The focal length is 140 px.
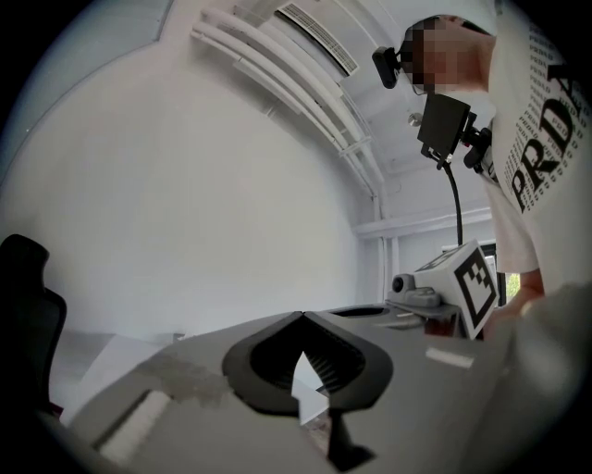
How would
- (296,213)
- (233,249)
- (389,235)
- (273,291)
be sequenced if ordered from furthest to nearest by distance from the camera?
(389,235) > (296,213) > (273,291) > (233,249)

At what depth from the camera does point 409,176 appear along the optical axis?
191.8 cm

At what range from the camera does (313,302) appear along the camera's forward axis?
130.3 centimetres

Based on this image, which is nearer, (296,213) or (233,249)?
(233,249)

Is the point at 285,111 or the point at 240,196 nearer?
the point at 240,196

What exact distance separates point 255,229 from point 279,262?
1.071 feet

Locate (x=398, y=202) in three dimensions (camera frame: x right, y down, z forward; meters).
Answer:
(1.620, -0.593, 1.955)

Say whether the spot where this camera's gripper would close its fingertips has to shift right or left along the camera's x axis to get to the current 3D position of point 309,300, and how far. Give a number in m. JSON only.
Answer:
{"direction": "right", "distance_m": 0.097}

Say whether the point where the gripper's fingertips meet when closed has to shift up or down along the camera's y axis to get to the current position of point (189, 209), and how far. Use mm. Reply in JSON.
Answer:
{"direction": "up", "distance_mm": 225}

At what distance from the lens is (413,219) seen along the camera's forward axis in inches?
58.29

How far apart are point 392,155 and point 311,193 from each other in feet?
6.19

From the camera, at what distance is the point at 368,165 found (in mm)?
1757

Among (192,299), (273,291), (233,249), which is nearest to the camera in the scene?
(192,299)

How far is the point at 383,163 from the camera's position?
1990 millimetres

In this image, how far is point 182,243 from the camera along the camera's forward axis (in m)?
0.66

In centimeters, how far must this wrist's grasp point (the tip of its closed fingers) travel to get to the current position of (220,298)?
87.6

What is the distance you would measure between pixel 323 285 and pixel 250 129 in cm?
169.1

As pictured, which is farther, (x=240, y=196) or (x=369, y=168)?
(x=369, y=168)

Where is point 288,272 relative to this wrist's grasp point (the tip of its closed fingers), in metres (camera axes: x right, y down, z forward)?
(-0.095, 0.232, 1.037)

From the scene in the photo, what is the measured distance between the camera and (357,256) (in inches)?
80.48

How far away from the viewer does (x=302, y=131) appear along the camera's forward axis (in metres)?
1.52

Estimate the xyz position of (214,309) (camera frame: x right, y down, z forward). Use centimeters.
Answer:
(-51.3, 43.3, 72.2)

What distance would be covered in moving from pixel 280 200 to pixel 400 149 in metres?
2.35

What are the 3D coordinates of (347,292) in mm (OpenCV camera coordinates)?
(654, 717, 1750)

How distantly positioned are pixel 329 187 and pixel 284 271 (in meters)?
1.25

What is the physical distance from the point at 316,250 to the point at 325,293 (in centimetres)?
47.7

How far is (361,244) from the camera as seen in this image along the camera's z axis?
7.130 feet
